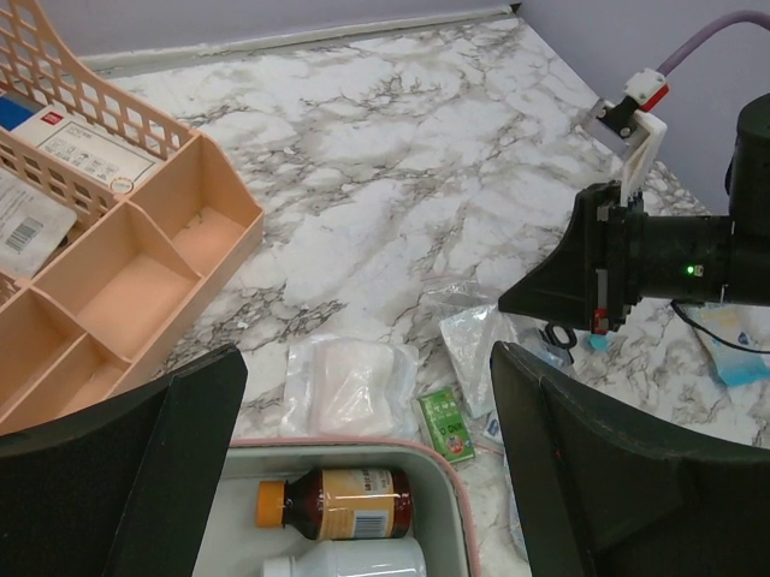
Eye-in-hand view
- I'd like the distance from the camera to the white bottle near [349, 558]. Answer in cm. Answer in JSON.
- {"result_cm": 28.9}
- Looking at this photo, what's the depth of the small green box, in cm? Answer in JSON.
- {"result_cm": 37.6}
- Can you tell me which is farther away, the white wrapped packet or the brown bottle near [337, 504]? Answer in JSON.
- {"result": "white wrapped packet"}
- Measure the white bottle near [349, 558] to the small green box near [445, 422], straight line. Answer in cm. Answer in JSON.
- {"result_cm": 12.7}
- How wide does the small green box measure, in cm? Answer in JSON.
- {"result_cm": 3.1}
